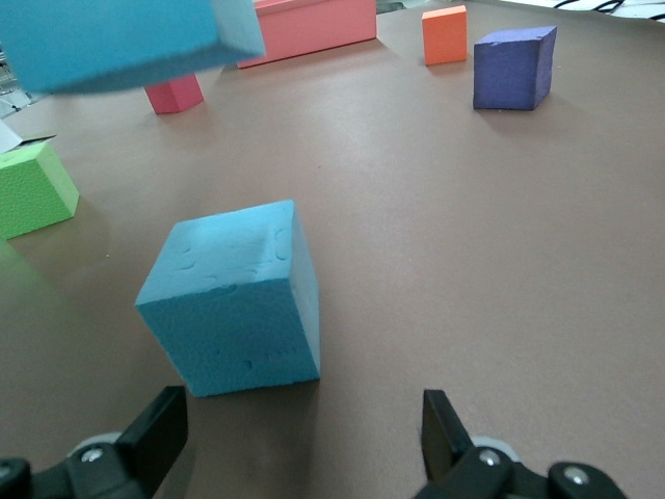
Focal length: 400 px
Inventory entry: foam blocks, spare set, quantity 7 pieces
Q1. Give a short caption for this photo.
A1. Colourful foam blocks on a table

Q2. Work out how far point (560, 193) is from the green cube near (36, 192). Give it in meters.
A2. 0.436

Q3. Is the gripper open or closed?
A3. Open

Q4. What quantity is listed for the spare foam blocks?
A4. The entry lists 7 pieces.

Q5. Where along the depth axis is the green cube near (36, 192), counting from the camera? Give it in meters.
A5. 0.366

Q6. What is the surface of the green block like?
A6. It has a dimpled, bumpy texture.

